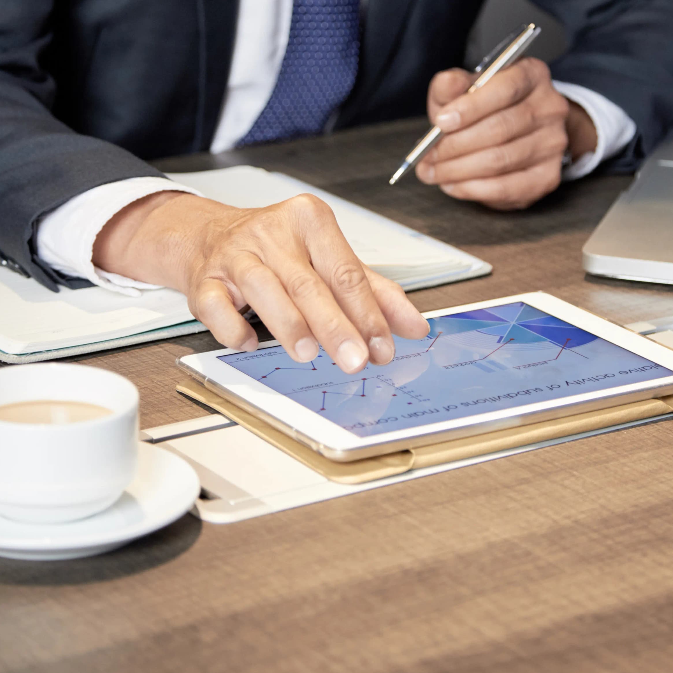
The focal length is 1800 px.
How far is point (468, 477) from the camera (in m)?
0.842
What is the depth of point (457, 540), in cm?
79.2
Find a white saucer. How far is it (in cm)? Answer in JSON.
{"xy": [48, 542], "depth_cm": 74.5}
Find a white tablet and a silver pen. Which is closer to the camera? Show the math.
White tablet: pixel (454, 378), depth ≈ 90.9 cm
Silver pen: pixel (483, 77), depth ≈ 124.4 cm
Compare the depths: 90.9 < 124.4
Closer to the camera: white tablet
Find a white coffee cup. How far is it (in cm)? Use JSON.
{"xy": [38, 450], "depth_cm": 73.3}
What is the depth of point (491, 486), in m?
0.835
